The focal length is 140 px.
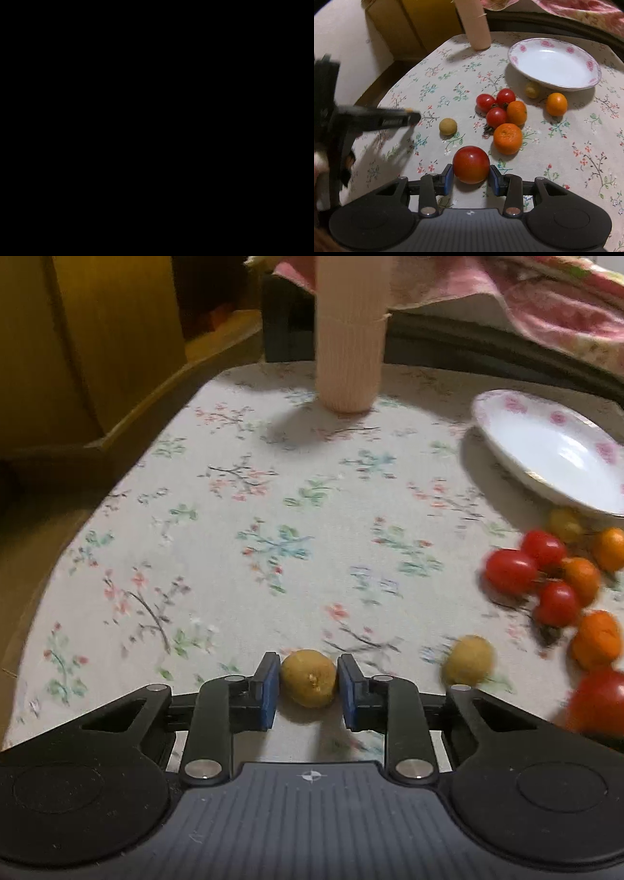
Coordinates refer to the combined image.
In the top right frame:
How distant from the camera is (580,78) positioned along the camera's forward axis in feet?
0.62

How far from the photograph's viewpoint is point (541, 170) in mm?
152

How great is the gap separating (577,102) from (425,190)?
0.781 feet

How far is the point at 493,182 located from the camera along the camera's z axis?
0.358ft

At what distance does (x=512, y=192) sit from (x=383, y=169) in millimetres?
229

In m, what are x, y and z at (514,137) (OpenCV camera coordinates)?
(0.049, 0.003, 0.157)

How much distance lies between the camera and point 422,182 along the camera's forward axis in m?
0.08

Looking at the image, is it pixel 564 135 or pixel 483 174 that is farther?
pixel 564 135

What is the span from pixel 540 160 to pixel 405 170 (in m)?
0.19

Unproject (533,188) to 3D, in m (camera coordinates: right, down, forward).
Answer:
(0.042, 0.036, 0.085)

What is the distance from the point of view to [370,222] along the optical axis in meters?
0.04

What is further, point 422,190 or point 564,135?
point 564,135

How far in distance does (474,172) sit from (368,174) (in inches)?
8.85

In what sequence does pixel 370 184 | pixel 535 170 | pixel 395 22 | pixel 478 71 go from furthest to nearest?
pixel 395 22
pixel 478 71
pixel 370 184
pixel 535 170

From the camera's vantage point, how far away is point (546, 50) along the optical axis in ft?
0.82

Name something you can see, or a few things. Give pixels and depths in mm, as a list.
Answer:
- yellow fruit [532, 89]: 190 mm
- tall beige cylinder [476, 25]: 267 mm
- large red tomato [471, 164]: 125 mm
- white rose-rimmed plate [554, 61]: 230 mm

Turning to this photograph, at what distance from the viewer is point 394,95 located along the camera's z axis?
32.0cm

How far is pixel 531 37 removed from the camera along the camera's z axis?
289 millimetres
